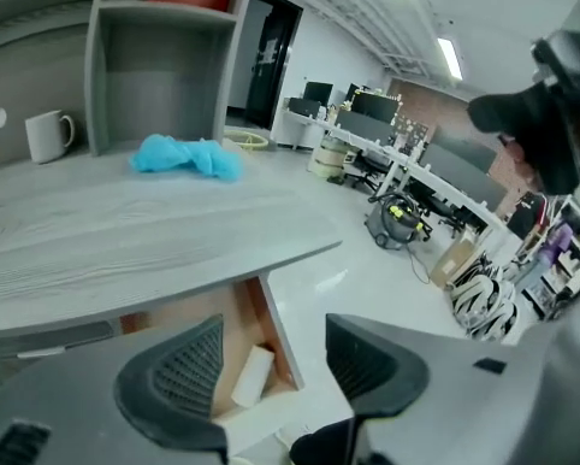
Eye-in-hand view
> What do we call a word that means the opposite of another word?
A word with the opposite meaning is called an antonym.
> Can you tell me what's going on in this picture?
A gripper's two dark jaws are in front of a grey wooden desk with an open drawer below it, in an office with rows of desks and monitors behind.
> Is the blue cloth located at (x=185, y=156) more distant from the camera than 100 mm? Return a boolean.
True
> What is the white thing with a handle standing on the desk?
A mug.
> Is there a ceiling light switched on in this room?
Yes, a bright light is glowing on the ceiling.
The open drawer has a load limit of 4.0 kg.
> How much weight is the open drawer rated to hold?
4.0 kg.
